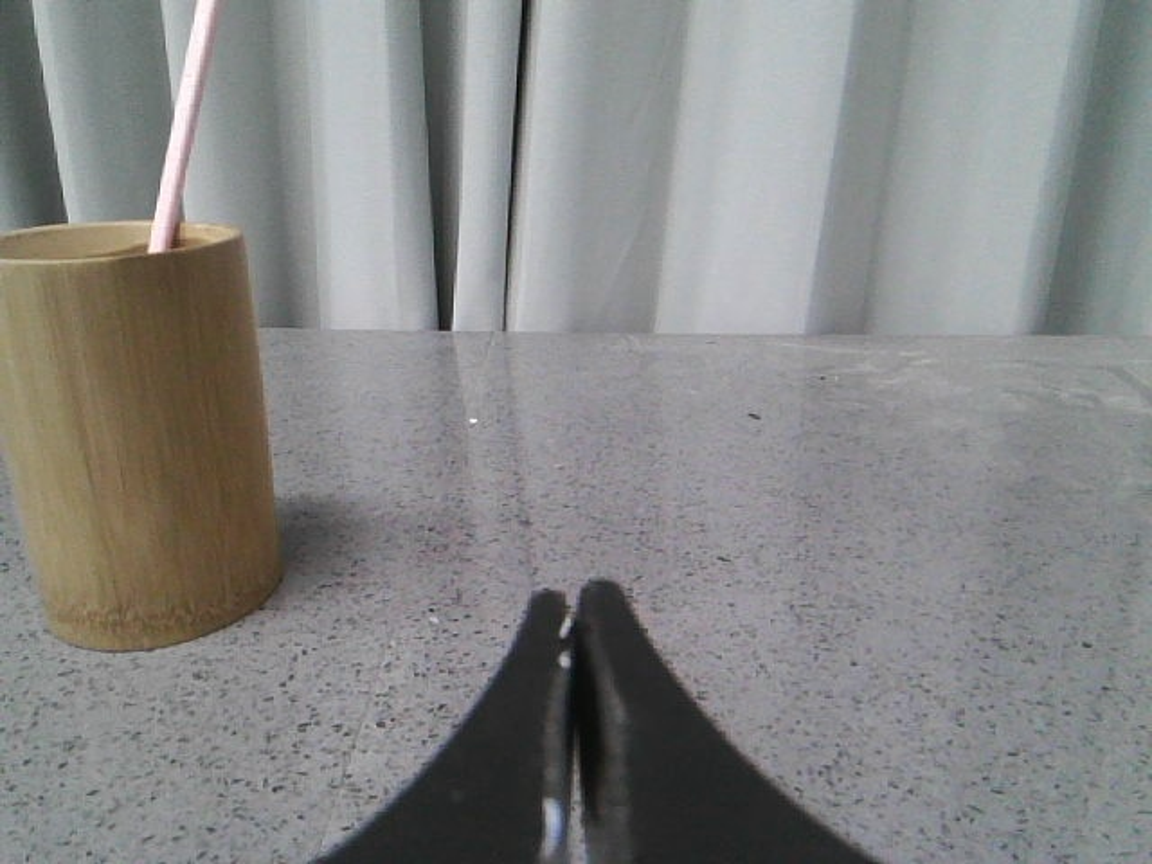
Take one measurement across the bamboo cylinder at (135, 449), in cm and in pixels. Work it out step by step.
Physical size ≈ 14.8 cm
Edge pixels: (112, 223), (156, 646)
Size in pixels = √((156 − 112)² + (646 − 223)²) = 425 px
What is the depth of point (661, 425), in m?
0.496
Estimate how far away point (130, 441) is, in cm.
26.6
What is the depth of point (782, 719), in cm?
26.4
